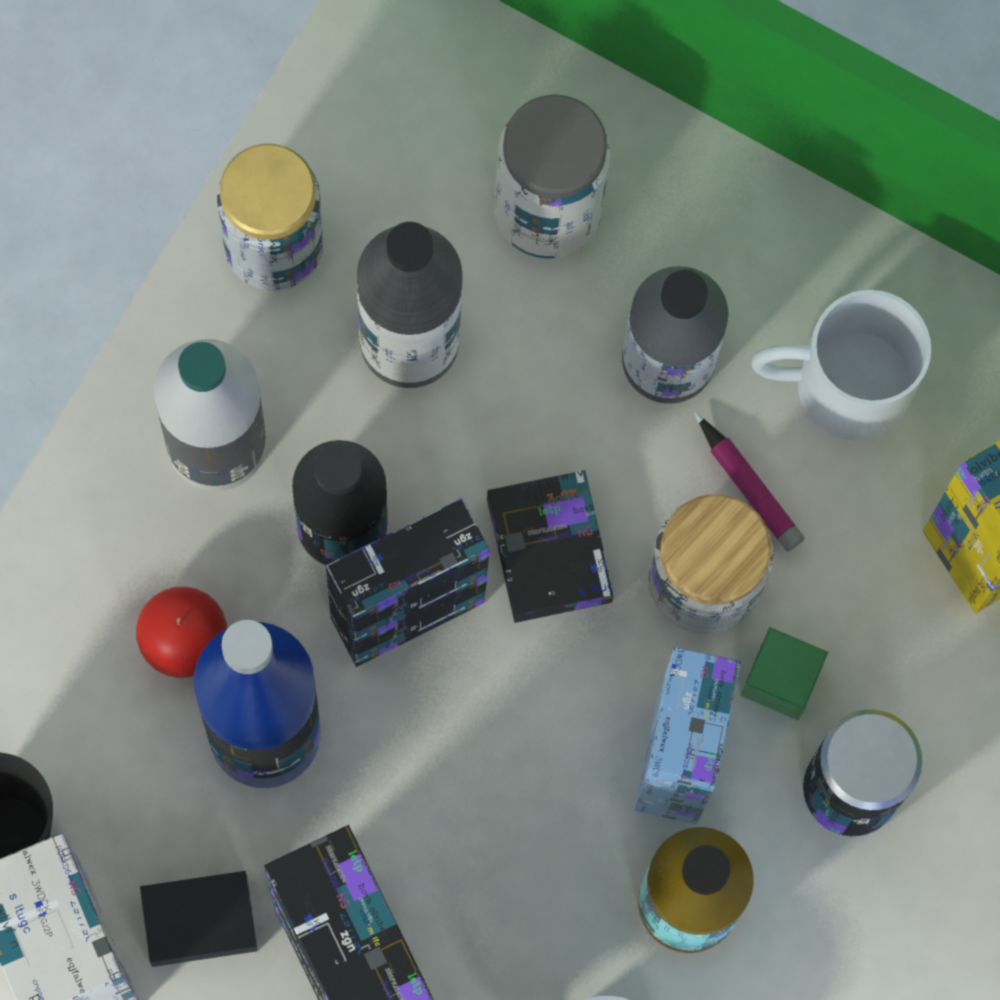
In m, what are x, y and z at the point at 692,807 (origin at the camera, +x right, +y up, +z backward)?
(0.127, -0.203, -2.519)

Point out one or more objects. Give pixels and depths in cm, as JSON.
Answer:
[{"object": "mug", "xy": [856, 364], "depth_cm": 265.6}, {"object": "bottle", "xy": [258, 703], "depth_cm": 236.7}]

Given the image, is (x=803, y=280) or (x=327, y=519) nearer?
(x=327, y=519)

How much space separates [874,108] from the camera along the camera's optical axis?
2.523 meters

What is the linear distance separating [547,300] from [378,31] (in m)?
0.231

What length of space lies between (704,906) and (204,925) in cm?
34.0

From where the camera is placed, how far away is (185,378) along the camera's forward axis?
243.9cm

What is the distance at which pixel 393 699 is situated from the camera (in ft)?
8.519

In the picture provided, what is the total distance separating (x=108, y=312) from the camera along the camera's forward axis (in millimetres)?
3584

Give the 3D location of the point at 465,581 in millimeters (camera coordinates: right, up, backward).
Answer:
(-23, -54, -2512)

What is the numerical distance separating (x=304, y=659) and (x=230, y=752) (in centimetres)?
10.3

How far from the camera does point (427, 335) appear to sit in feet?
8.295

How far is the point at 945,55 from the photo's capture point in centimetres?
366.4

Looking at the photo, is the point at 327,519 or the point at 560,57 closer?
the point at 327,519

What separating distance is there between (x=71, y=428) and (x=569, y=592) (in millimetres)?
364

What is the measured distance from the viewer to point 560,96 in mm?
2550

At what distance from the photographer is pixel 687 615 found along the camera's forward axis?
2563 mm
